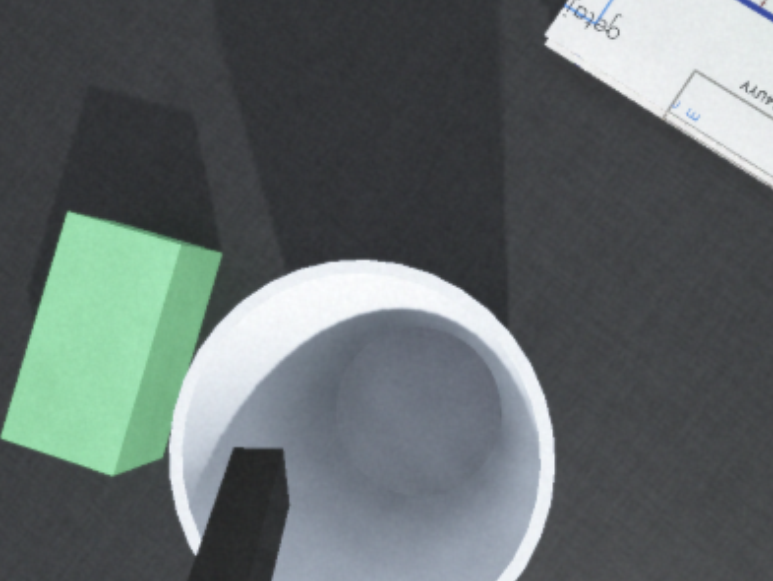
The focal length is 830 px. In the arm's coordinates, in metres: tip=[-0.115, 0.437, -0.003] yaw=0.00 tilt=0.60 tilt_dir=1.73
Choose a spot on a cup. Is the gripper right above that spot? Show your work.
Cup: at (372, 451)
Where the gripper would land if it went straight down: (551, 446)
Error right in the image ≈ -0.057 m
Error up in the image ≈ -0.018 m
Image right, in the arm's axes = (cos(yaw), sin(yaw)) = (cos(0.00), sin(0.00)) = (1.000, 0.000)
Image up, in the arm's axes = (-sin(yaw), cos(yaw)) = (0.000, 1.000)
Move = error right × image right + error up × image up = -0.057 × (1.000, 0.000) + (-0.018) × (0.000, 1.000) = (-0.057, -0.018) m
Goal = tip + move = (-0.115, 0.437) + (-0.057, -0.018) = (-0.172, 0.419) m
Distance to move = √((-0.057)² + (-0.018)²) = 0.060 m
Lined up (within 0.02 m)? 0.060 ≥ 0.02, so no
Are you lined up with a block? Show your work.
Block: at (111, 345)
Where the gripper would land if it went straight down: (551, 446)
Error right in the image ≈ -0.133 m
Error up in the image ≈ 0.016 m
Image right, in the arm's axes = (cos(yaw), sin(yaw)) = (cos(0.00), sin(0.00)) = (1.000, 0.000)
Image up, in the arm's axes = (-sin(yaw), cos(yaw)) = (0.000, 1.000)
Move = error right × image right + error up × image up = -0.133 × (1.000, 0.000) + 0.016 × (0.000, 1.000) = (-0.133, 0.016) m
Goal = tip + move = (-0.115, 0.437) + (-0.133, 0.016) = (-0.248, 0.453) m
Distance to move = √((-0.133)² + 0.016²) = 0.134 m
Lined up (within 0.02 m)? 0.134 ≥ 0.02, so no
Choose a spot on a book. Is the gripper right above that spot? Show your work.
Book: at (762, 60)
Where the gripper would land if it went straight down: (551, 446)
Error right in the image ≈ 0.064 m
Error up in the image ≈ 0.108 m
Image right, in the arm's axes = (cos(yaw), sin(yaw)) = (cos(0.00), sin(0.00)) = (1.000, 0.000)
Image up, in the arm's axes = (-sin(yaw), cos(yaw)) = (0.000, 1.000)
Move = error right × image right + error up × image up = 0.064 × (1.000, 0.000) + 0.108 × (0.000, 1.000) = (0.064, 0.108) m
Goal = tip + move = (-0.115, 0.437) + (0.064, 0.108) = (-0.051, 0.545) m
Distance to move = √(0.064² + 0.108²) = 0.126 m
Lined up (within 0.02 m)? 0.126 ≥ 0.02, so no
